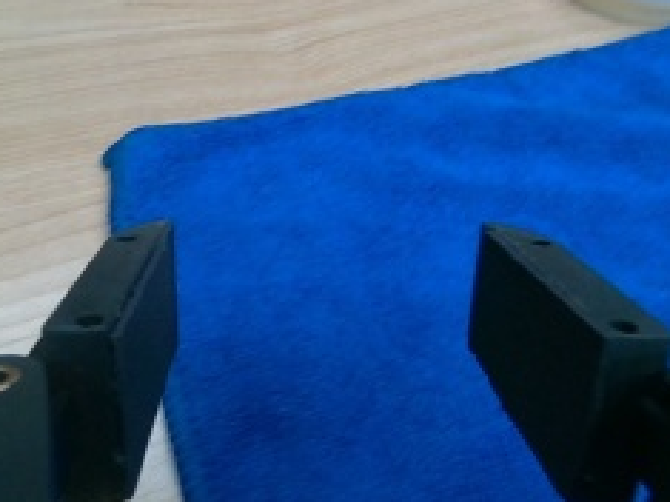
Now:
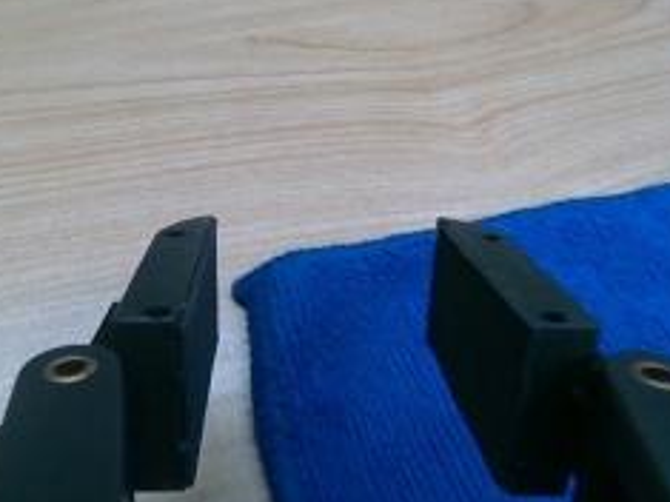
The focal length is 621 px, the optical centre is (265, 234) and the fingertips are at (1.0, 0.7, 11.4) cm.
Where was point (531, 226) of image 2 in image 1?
[326, 110]
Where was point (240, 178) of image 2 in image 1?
[113, 93]
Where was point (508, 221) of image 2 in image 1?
[310, 108]
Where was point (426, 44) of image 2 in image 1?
[263, 0]
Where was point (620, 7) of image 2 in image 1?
out of view
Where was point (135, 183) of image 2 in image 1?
[33, 100]
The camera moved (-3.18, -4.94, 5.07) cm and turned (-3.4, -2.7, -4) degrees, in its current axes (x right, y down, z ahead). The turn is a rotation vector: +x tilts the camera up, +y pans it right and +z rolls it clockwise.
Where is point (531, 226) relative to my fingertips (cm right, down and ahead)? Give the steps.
Match in image 1: (326, 110)
Lens distortion: small
Corrected for the turn = (326, 110) rotated by (3.4, 2.7, 4) degrees = (367, 76)
Parallax in x = 367 − 531 = -164 px
Pixels from centre = 367 − 265 = 102 px
Depth = (focal length × move right − pixels from centre × move ahead) ÷ parallax = (621 × (-3.18) − 102 × 5.07) ÷ (-164) = (-1974.78 − 517.14) ÷ (-164) = -2491.92 ÷ (-164) = 15.2 cm
Right of the camera = (x − centre x) × depth ÷ focal length = (531 − 265) × 15.2 ÷ 621 = 6.5 cm
Down from the camera = (y − centre y) × depth ÷ focal length = (226 − 234) × 15.2 ÷ 621 = -0.2 cm
From the fingertips = (right, down, depth) − fingertips = (6.5, -0.2, 15.2) − (1.0, 0.7, 11.4) = (5.5, -0.9, 3.8) cm
Between the fingers? no
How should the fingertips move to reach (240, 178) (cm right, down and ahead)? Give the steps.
Match in image 1: (113, 93)
Lens distortion: small
Corrected for the turn = (113, 93) rotated by (3.4, 2.7, 4) degrees = (153, 46)
Parallax in y = 46 − 178 = -132 px
Pixels from centre = 46 − 234 = -188 px
Depth = (focal length × move down − pixels from centre × move ahead) ÷ parallax = (621 × (-4.94) − (-188) × 5.07) ÷ (-132) = (-3067.74 − (-953.16)) ÷ (-132) = -2114.58 ÷ (-132) = 16.0 cm
Right of the camera = (x − centre x) × depth ÷ focal length = (240 − 265) × 16.0 ÷ 621 = -0.6 cm
Down from the camera = (y − centre y) × depth ÷ focal length = (178 − 234) × 16.0 ÷ 621 = -1.4 cm
From the fingertips = (right, down, depth) − fingertips = (-0.6, -1.4, 16.0) − (1.0, 0.7, 11.4) = (-1.6, -2.1, 4.6) cm
Between the fingers? no
